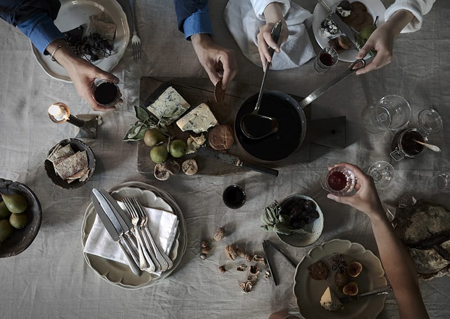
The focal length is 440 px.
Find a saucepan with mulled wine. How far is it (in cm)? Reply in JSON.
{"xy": [284, 119], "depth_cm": 106.2}
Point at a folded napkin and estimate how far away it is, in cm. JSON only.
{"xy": [111, 247], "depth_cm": 108.0}
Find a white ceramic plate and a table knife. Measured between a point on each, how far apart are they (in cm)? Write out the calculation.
White ceramic plate: pixel (121, 269), depth: about 108.8 cm
Table knife: pixel (113, 227), depth: about 106.6 cm
Gap in the image plane: about 10.6 cm
Depth gap = 108.8 - 106.6 = 2.2 cm
Distance = sqrt(gap in the image plane^2 + depth gap^2) = sqrt(10.6^2 + 2.2^2) = 10.8 cm
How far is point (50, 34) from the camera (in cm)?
105.6
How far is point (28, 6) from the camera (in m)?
1.038
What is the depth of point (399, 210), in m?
1.134
